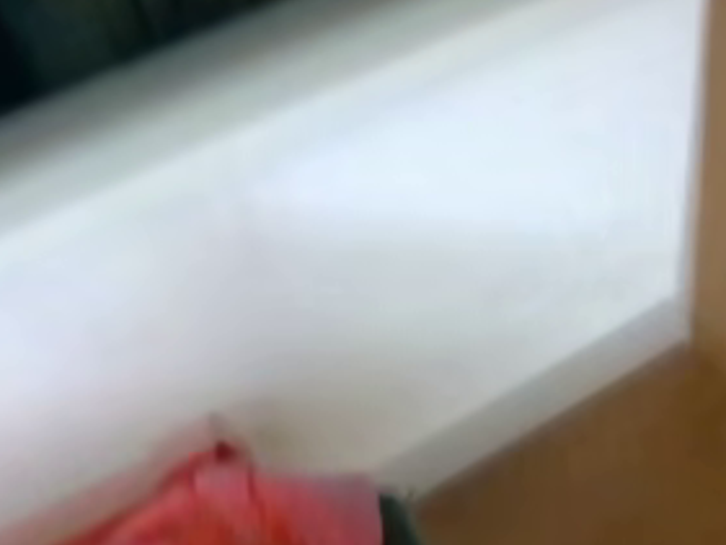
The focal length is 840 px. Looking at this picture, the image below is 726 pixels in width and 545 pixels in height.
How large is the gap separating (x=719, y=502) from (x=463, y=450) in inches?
7.67

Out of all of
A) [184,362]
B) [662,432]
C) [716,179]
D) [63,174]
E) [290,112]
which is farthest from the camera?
[662,432]

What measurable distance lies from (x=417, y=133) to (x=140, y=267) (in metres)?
0.172

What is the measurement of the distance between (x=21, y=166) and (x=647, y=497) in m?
0.502

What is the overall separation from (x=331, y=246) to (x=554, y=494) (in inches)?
11.65

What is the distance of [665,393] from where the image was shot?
706 millimetres

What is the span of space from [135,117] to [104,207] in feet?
0.155

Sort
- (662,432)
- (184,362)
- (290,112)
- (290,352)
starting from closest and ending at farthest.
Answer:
(290,112) < (184,362) < (290,352) < (662,432)

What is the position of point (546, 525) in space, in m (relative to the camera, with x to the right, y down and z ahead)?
(0.138, 0.191, 0.640)

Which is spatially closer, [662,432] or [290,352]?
[290,352]

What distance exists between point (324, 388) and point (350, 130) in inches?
7.61

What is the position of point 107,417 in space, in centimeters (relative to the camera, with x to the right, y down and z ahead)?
(-15.1, 8.5, 49.4)

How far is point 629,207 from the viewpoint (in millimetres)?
615

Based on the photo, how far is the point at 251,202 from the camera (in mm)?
452

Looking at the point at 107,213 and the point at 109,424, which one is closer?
the point at 107,213

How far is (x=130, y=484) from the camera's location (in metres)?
0.533

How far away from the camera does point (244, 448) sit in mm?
563

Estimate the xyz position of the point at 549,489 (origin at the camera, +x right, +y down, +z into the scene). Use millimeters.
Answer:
(145, 169, 661)

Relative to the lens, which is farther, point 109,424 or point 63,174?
point 109,424

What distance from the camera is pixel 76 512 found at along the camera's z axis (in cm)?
52.6

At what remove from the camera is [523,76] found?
1.617 ft

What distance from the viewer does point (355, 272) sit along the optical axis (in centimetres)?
51.9

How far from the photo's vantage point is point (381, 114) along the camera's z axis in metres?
0.460
